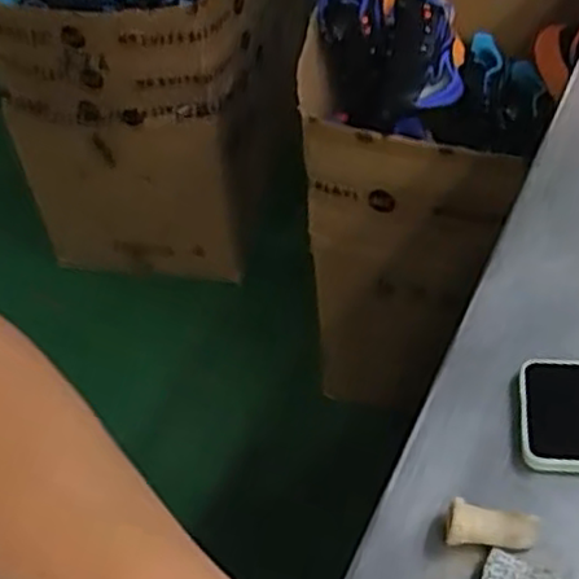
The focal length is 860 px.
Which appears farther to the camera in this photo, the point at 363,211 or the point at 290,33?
the point at 290,33

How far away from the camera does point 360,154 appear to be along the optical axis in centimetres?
102.3

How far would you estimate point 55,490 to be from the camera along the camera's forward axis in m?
0.273

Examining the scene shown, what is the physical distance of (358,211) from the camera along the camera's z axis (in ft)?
3.562

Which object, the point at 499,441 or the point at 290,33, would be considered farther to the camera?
the point at 290,33

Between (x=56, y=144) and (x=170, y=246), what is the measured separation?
0.250 meters

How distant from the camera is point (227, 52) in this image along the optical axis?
1368 millimetres

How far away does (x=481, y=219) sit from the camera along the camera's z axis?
3.288ft

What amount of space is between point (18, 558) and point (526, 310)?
15.40 inches

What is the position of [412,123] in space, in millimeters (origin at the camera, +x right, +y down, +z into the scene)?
(163, -219, 1124)

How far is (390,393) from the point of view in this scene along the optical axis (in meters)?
1.300

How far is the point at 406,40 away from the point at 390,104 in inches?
4.13

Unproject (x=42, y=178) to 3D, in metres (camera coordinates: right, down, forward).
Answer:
(-0.397, -0.180, 1.457)

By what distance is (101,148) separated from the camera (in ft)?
4.541

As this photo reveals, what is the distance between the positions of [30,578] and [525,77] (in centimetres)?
107.5

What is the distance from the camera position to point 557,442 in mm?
471

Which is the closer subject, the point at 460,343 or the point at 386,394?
the point at 460,343

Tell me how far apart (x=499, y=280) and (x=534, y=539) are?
0.204 metres

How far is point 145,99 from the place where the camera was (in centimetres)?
133.1

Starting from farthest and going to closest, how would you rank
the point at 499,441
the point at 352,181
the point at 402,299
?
the point at 402,299
the point at 352,181
the point at 499,441

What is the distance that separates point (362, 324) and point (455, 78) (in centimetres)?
36.5

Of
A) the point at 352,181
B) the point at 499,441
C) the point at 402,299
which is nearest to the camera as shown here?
the point at 499,441

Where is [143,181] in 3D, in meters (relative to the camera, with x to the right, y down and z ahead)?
(-0.229, -0.171, 1.407)
